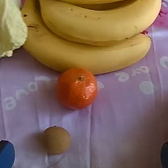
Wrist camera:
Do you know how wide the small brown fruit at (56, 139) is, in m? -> Around 0.025 meters, I'd say.
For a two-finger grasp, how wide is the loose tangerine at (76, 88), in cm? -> Maybe 4.1 centimeters.
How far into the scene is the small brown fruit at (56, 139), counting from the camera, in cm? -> 14.5 centimeters or so.
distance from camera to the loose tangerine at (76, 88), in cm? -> Looks like 16.1 centimeters.
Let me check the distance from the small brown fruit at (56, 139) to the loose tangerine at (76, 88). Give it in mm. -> approx 49 millimeters
